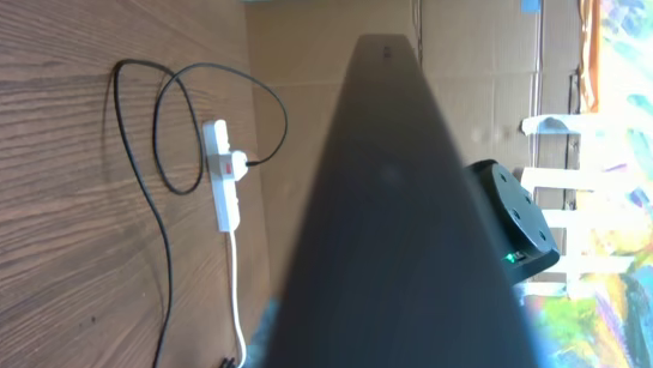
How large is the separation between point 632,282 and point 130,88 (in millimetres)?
1305

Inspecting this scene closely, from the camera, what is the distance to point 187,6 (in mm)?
650

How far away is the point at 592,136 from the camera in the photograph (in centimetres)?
99.2

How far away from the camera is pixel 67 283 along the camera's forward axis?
1.169ft

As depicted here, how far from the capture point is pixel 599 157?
3.279ft

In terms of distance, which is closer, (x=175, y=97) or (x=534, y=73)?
(x=175, y=97)

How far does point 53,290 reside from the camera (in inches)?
13.36

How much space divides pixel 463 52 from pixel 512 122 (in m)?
0.226

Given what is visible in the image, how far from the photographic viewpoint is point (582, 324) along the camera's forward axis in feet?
3.536

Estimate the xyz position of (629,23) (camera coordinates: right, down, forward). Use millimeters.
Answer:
(763, -405, 943)

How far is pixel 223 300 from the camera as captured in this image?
0.733m

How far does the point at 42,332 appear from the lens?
0.326 meters

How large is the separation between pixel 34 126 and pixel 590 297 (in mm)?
1294

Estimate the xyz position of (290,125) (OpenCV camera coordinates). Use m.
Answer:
(-0.094, -0.155, 1.048)

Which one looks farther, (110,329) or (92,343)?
(110,329)

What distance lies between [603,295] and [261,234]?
3.235 feet

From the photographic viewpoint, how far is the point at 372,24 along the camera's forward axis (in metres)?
0.994

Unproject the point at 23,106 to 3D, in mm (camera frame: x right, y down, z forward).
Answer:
(-243, -62, 326)

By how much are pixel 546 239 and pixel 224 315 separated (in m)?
0.649

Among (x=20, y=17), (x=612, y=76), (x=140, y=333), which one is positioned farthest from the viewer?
(x=612, y=76)

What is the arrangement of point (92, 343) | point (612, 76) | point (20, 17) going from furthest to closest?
1. point (612, 76)
2. point (92, 343)
3. point (20, 17)

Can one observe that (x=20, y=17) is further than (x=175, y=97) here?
No

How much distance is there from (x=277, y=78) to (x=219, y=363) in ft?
2.255
